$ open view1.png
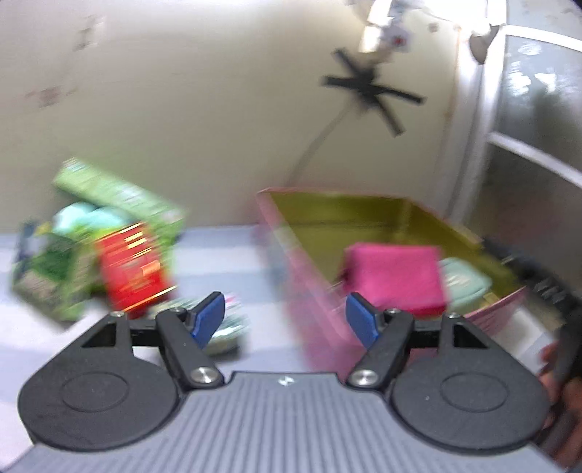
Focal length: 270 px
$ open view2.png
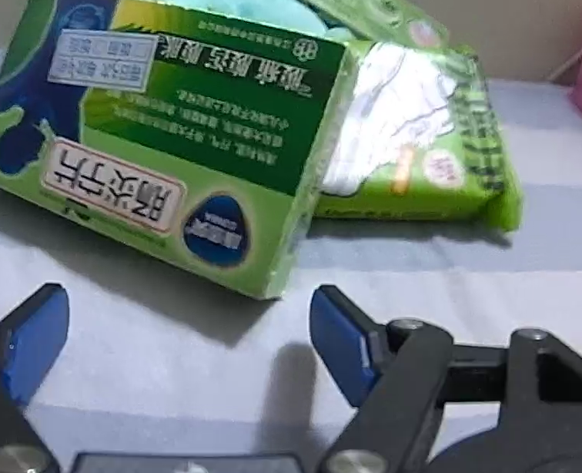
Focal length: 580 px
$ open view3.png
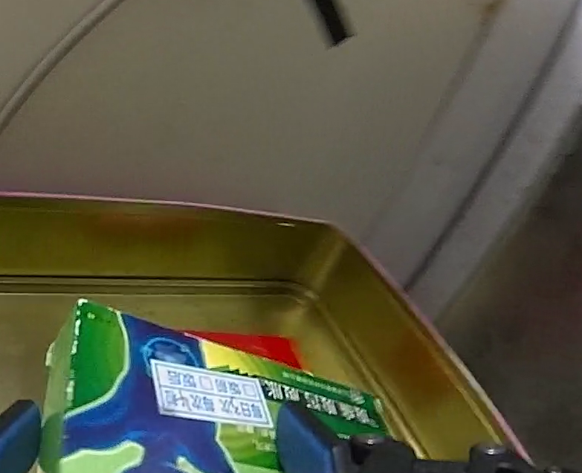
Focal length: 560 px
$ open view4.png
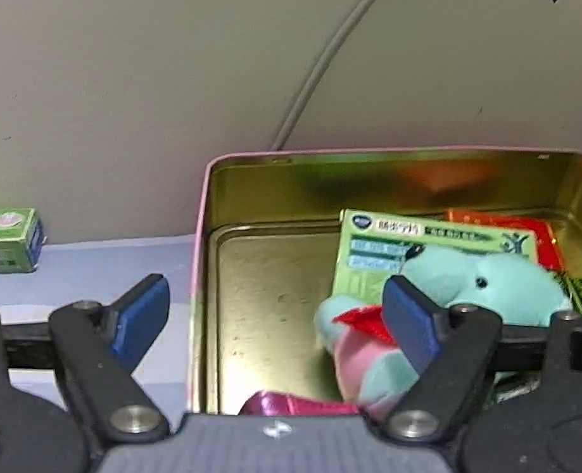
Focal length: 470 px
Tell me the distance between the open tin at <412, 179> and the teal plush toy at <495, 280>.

14.0 centimeters

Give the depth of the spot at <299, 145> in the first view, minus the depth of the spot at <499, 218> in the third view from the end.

17.6 centimeters

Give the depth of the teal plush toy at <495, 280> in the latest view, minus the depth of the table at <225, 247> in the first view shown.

-17.9 centimeters

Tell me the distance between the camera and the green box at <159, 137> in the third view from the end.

14.8 centimeters

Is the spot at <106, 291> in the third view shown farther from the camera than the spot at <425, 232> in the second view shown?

yes

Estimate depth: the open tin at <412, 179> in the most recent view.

29.1 centimeters

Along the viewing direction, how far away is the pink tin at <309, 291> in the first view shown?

20.2 centimeters

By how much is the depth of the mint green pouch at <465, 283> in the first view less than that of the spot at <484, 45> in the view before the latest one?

11.3 centimeters

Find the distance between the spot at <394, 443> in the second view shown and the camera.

7.0 centimeters

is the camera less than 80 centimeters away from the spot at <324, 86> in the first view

yes

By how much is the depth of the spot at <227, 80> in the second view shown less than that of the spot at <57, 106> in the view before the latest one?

8.4 centimeters

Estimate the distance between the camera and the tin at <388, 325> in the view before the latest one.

31.8 centimeters

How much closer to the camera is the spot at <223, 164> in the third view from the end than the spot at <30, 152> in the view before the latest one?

8.8 centimeters

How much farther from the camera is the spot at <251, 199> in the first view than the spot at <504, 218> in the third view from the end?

18.9 centimeters

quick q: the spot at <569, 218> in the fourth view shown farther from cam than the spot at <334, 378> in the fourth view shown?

yes

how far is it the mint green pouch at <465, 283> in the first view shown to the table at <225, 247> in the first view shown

31.0 centimeters

